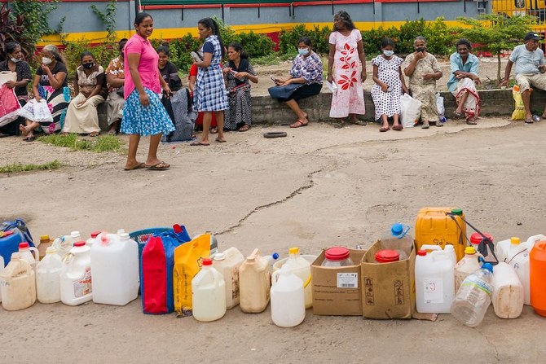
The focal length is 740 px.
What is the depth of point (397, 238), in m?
4.559
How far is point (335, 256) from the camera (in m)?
4.418
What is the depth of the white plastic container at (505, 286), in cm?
415.2
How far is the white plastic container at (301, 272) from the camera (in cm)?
448.8
